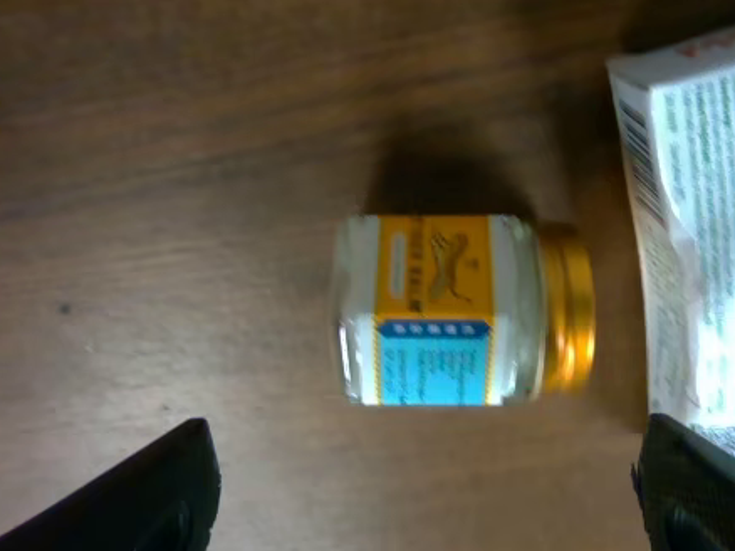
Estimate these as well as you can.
How wide is the container at (462, 294) where the fingers would close on it? No need to be exact. Say it as you would aloud.
Answer:
Five centimetres.
